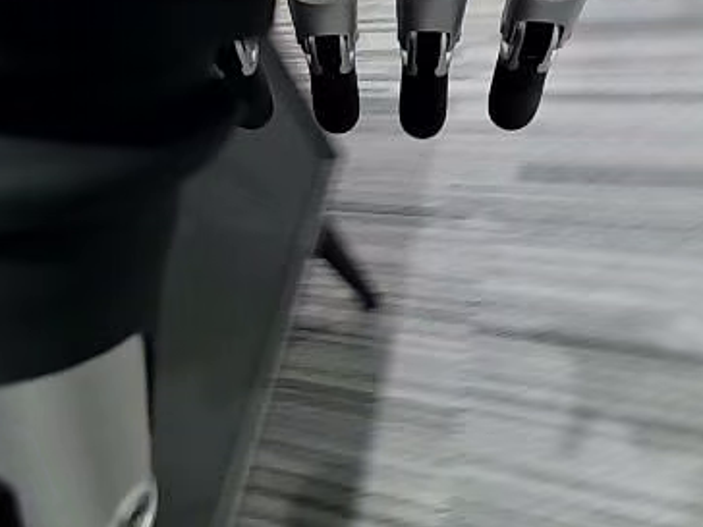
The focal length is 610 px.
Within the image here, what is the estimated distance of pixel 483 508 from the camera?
1.882 ft

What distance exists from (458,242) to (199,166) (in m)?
0.664

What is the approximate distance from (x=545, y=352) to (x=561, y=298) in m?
0.064

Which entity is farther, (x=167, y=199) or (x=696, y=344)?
(x=696, y=344)

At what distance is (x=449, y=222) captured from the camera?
2.398 feet

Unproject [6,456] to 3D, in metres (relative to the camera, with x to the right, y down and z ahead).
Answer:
(-0.034, 0.019, 0.063)

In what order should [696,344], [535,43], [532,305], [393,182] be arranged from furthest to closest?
[393,182], [532,305], [696,344], [535,43]

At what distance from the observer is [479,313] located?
665 mm

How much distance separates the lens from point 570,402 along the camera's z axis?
595 millimetres

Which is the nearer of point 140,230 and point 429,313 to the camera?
point 140,230

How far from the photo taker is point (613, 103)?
0.742 meters

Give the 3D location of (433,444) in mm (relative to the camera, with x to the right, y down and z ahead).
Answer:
(82, 181, 614)

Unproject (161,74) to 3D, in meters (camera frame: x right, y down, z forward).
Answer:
(-0.017, -0.017, 0.055)

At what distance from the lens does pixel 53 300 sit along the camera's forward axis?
56mm

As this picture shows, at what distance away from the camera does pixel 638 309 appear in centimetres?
61.7

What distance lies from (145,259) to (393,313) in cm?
63.8

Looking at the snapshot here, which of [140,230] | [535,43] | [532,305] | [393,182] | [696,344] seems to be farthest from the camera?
[393,182]

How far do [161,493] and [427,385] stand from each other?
0.339 metres

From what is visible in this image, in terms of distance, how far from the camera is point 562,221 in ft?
2.261

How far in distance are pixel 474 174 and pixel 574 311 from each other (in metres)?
0.216

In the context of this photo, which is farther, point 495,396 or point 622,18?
point 622,18

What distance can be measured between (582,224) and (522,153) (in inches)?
4.89

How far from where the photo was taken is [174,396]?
0.364 metres
